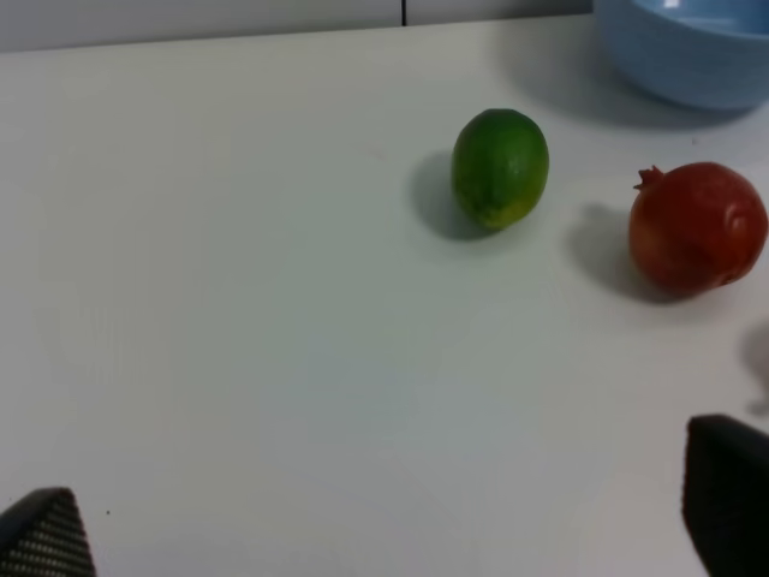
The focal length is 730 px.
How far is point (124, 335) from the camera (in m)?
0.434
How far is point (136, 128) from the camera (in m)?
0.563
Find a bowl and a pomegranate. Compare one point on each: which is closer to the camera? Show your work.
Bowl: at (673, 65), depth ≈ 50.9 cm
Pomegranate: at (697, 227), depth ≈ 39.5 cm
Compare the depths: 39.5 < 50.9
Closer to the camera: pomegranate
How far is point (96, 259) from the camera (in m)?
0.475
